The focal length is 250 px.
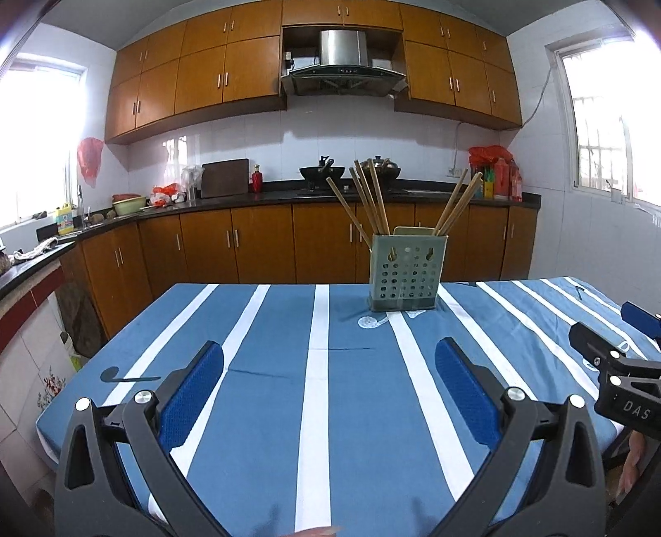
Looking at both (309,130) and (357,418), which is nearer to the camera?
(357,418)

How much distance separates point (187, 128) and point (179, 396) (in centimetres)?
244.8

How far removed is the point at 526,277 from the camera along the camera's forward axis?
1.746 m

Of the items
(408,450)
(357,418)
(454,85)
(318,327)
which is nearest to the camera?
(408,450)

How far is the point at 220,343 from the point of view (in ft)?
1.188

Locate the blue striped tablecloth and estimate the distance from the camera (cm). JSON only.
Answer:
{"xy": [264, 396], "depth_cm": 26.7}

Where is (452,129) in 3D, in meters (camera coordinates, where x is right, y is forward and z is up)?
(1.115, 1.867, 1.257)

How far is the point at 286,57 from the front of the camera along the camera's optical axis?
1512mm

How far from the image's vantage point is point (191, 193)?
1852 millimetres

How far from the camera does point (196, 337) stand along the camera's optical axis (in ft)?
1.223

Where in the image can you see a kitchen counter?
(372, 196)

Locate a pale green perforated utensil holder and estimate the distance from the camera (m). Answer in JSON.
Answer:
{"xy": [407, 272], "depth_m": 0.438}

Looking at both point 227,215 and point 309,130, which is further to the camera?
point 309,130

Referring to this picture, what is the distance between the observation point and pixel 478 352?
323mm

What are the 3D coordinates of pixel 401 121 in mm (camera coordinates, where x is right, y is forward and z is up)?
(609, 1847, 1244)

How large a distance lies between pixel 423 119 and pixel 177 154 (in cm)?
220.4

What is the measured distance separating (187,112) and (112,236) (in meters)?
1.036

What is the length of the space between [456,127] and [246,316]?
236.6cm

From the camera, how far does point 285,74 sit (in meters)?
1.328

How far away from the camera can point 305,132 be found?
1855 mm
